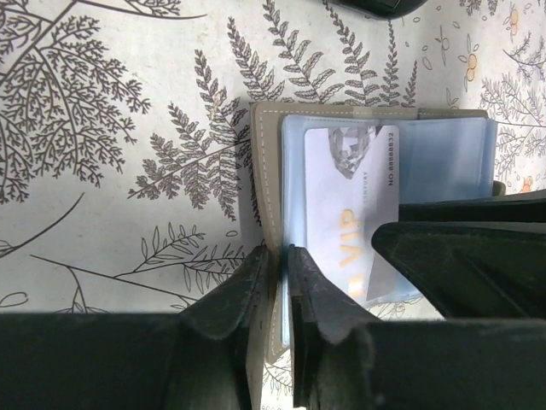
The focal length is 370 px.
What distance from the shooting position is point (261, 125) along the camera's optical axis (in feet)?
0.457

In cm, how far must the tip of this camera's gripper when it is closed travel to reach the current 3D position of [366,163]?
5.7

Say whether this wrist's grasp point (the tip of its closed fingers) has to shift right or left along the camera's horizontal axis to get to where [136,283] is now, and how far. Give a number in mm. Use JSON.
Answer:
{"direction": "left", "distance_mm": 49}

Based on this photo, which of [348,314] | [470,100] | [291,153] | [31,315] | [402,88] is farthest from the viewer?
[470,100]

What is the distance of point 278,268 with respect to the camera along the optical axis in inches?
5.84

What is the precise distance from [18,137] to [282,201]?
0.088m

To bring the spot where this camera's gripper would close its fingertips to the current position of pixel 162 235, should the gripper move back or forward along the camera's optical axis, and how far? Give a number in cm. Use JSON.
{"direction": "back", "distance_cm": 2.1}

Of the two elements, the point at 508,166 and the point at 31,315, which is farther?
the point at 508,166

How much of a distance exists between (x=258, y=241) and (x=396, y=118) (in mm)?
93

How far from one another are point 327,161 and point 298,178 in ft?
0.053

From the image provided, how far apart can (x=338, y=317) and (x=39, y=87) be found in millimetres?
100

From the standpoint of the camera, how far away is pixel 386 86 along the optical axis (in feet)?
0.596

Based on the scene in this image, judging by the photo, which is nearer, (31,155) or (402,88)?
(31,155)

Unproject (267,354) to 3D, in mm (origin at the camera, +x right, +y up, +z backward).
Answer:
(-2, -64, -157)

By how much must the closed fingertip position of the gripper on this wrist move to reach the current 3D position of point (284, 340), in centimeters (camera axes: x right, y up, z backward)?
(0.2, -4.0, -1.2)

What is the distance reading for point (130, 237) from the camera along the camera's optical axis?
123 mm

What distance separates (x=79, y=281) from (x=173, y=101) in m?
0.065

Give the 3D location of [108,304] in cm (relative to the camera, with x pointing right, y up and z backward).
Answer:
(-5.4, -3.3, -12.1)

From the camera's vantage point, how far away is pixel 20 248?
10.6 centimetres

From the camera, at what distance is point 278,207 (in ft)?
0.478

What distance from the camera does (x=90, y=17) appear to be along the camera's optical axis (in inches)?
4.21

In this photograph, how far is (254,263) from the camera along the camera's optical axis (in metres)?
0.118

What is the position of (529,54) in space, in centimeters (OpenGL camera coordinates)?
(19.1, 11.2, -26.5)

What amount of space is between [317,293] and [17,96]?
0.313 ft

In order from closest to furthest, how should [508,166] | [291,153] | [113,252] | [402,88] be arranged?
[113,252]
[291,153]
[402,88]
[508,166]

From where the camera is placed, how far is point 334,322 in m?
0.072

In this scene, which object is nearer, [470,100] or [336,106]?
[336,106]
